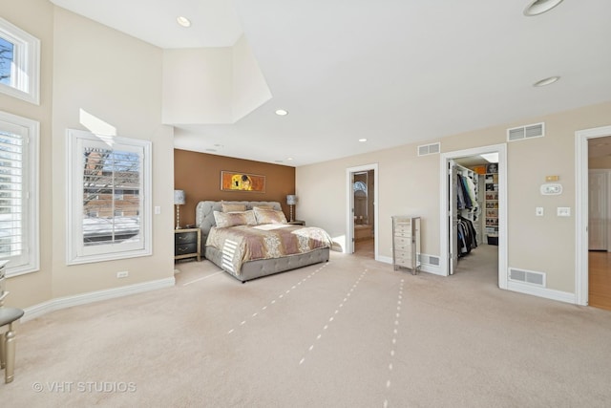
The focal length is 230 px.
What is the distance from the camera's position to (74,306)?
2688 millimetres

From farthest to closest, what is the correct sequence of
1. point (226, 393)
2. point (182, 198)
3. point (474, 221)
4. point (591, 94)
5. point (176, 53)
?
point (474, 221) → point (182, 198) → point (176, 53) → point (591, 94) → point (226, 393)

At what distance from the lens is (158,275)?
3.30m

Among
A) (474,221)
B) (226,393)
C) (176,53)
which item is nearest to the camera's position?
(226,393)

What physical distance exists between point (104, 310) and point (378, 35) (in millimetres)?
3839

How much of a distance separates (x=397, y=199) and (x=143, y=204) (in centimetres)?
438

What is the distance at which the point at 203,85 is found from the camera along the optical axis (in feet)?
10.9

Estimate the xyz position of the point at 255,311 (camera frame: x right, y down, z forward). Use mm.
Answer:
(-571, 1229, 2617)

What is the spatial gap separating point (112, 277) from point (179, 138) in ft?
8.17

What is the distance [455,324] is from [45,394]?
10.9ft

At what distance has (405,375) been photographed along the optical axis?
1.64 m

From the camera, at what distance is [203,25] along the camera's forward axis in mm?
2787

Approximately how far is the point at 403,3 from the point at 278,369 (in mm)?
2604

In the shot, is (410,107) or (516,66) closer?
(516,66)

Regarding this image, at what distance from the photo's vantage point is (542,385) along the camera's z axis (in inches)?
61.1

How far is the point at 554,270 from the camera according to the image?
3008 millimetres

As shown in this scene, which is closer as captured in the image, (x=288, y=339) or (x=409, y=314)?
(x=288, y=339)

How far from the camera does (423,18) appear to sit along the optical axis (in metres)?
1.52

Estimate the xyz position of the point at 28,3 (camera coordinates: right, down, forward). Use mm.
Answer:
(-2851, -2061, 2361)

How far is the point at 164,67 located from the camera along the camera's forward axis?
3.30m

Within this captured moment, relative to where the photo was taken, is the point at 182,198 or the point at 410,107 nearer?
the point at 410,107

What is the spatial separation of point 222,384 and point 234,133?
11.2ft

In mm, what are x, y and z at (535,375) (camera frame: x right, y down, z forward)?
(1637, 1225, 1638)
